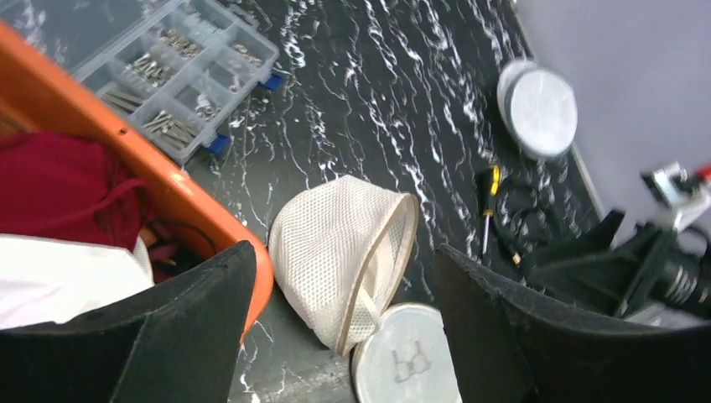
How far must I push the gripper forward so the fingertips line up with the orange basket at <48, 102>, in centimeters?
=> 18.5 centimeters
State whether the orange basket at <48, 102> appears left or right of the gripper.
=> left
